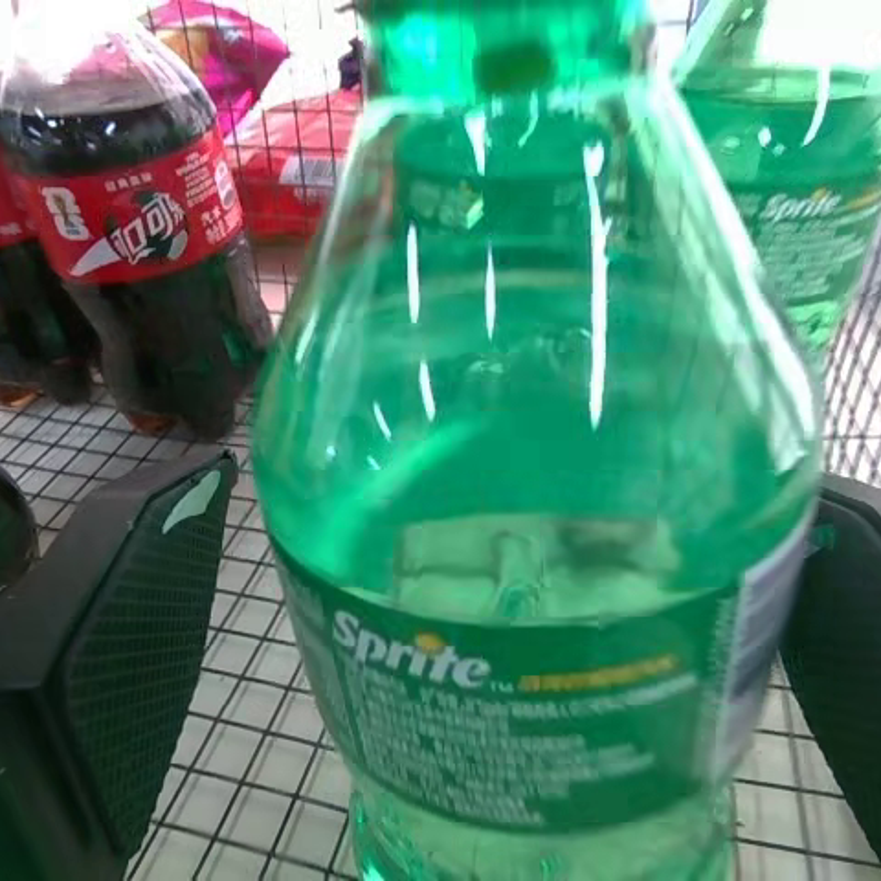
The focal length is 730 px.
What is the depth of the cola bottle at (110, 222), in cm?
22.1
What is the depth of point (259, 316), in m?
0.269
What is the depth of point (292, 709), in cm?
18.2
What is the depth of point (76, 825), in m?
0.062
